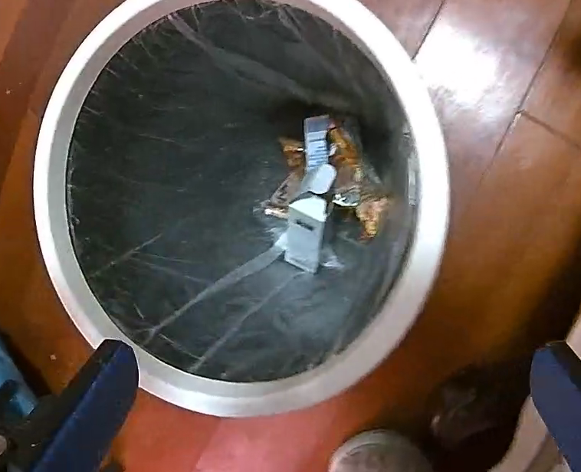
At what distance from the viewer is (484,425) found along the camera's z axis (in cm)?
42.2

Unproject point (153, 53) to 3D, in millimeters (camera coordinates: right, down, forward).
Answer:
(-88, -113, 273)

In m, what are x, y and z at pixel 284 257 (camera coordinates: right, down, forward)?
(-0.006, 0.022, 0.480)

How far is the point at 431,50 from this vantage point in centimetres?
43.1

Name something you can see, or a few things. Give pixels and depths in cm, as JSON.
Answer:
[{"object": "small white carton", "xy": [308, 226], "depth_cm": 40.2}, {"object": "white round bin", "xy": [54, 180], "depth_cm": 26.9}]

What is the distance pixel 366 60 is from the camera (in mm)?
219

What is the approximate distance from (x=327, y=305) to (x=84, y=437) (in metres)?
0.274

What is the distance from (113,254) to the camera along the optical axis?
1.010 ft

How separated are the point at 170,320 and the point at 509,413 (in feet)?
1.110

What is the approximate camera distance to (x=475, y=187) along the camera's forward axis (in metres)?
0.435

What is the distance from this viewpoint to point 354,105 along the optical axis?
399 mm

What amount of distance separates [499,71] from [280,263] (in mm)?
289

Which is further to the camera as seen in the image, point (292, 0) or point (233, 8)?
point (233, 8)

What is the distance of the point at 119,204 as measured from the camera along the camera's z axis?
12.69 inches

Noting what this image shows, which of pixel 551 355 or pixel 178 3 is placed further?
pixel 178 3

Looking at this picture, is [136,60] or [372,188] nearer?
[136,60]

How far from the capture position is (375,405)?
0.493 metres

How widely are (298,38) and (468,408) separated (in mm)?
380
